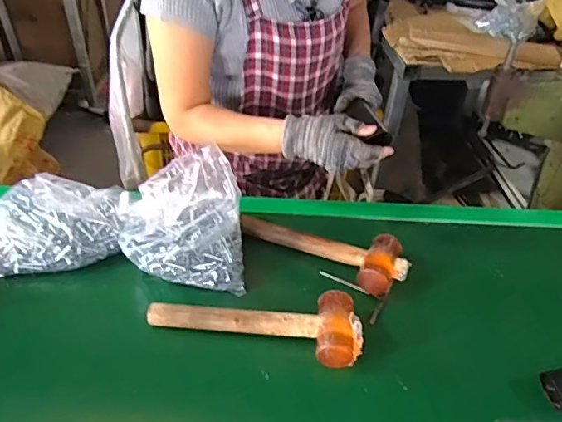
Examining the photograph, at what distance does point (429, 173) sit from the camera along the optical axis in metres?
2.202

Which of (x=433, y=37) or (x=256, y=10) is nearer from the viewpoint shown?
(x=256, y=10)

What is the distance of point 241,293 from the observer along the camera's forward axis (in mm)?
732

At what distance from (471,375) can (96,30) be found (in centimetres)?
239.8

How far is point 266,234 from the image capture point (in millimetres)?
792

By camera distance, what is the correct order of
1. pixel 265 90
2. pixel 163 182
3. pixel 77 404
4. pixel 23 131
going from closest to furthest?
1. pixel 77 404
2. pixel 163 182
3. pixel 265 90
4. pixel 23 131

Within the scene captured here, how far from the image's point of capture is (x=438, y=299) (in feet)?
2.388

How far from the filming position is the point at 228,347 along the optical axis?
25.64 inches

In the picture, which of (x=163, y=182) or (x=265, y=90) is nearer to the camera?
(x=163, y=182)

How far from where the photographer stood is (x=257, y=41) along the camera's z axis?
0.776m

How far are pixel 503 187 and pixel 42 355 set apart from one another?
6.371ft

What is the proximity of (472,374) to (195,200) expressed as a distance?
436 mm

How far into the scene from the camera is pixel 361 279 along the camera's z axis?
73.0 cm

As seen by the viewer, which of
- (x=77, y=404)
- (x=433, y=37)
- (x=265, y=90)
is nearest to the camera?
(x=77, y=404)

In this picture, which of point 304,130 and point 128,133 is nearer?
point 304,130

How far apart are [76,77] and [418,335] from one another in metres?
2.247

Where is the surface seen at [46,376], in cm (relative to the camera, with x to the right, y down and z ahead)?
(-30.2, 21.3, 63.9)

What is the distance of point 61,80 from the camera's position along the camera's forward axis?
226.9cm

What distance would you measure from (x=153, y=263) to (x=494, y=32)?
1.237 meters

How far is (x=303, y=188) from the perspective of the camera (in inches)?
42.82

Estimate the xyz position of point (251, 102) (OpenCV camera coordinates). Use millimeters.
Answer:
(-51, -186, 853)

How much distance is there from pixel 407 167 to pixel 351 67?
1216 millimetres

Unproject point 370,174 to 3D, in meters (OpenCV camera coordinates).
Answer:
(0.298, -0.123, 1.653)
